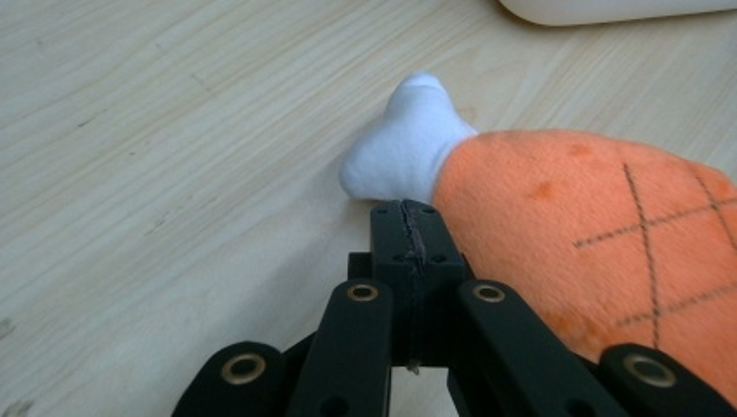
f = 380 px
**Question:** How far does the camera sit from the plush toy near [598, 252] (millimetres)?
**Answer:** 105 millimeters

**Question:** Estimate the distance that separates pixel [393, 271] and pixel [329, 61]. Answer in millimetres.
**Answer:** 130 millimeters

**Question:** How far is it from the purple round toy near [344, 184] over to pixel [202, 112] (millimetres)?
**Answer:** purple round toy not visible

